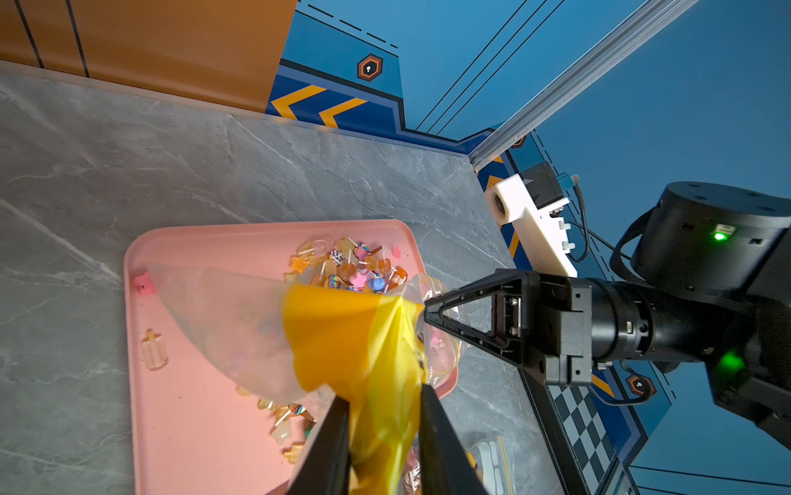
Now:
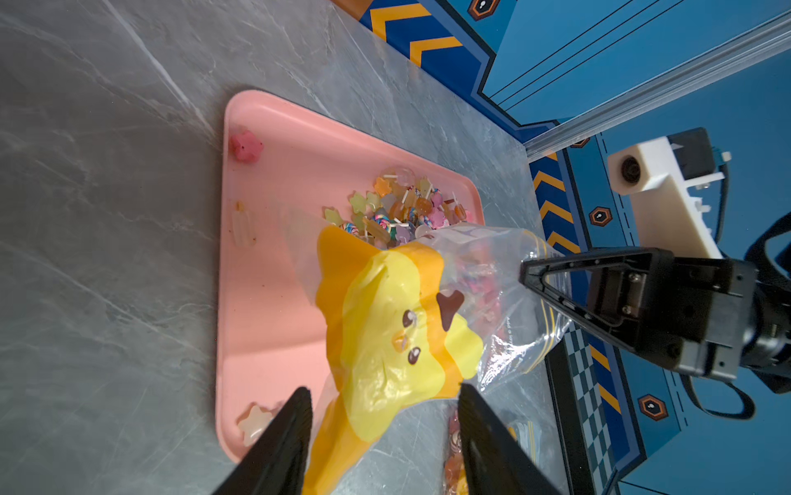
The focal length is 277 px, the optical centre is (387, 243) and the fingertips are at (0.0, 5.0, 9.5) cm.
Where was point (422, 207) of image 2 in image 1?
[345, 269]
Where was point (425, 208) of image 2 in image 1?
[348, 269]
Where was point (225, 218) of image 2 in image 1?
[134, 351]
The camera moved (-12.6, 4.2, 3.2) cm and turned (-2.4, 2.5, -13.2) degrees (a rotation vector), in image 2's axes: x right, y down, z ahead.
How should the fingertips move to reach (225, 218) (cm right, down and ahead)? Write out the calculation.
Match in image 1: (134, 351)
Lens distortion: small
With the camera's turn undone = (134, 351) rotated by (2.4, -2.5, 13.2) degrees = (96, 279)
Disparity in x = 96 - 225 = -129 px
Pixels from centre = 96 - 387 = -291 px
Depth = (focal length × move right - pixels from centre × move ahead) / disparity = (277 × (-12.6) - (-291) × 3.2) / (-129) = (-3490.2 - (-931.2)) / (-129) = -2559 / (-129) = 19.8 cm
Right of the camera = (x - centre x) × depth / focal length = (225 - 387) × 19.8 / 277 = -11.6 cm
Down from the camera = (y - centre y) × depth / focal length = (218 - 243) × 19.8 / 277 = -1.8 cm
From the fingertips = (right, down, depth) - fingertips = (-11.6, -1.8, 19.8) - (0.0, 5.0, 9.5) = (-11.6, -6.8, 10.3) cm
Between the fingers? no
